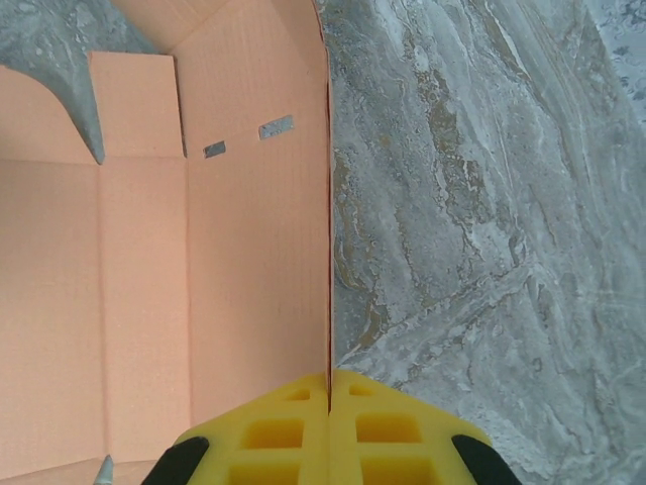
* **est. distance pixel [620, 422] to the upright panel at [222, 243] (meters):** 0.46
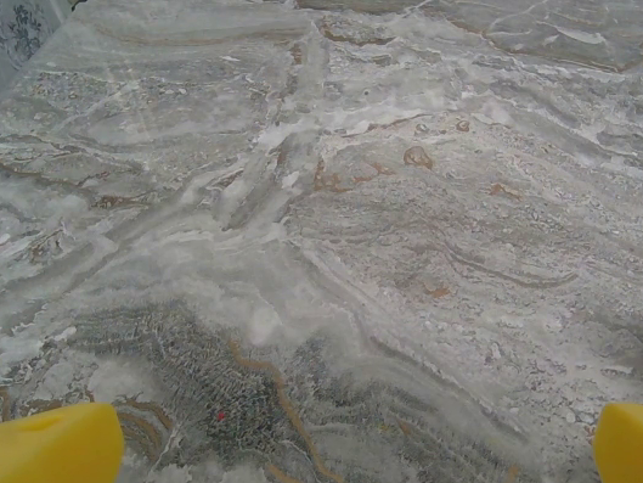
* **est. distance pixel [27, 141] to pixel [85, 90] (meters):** 0.05
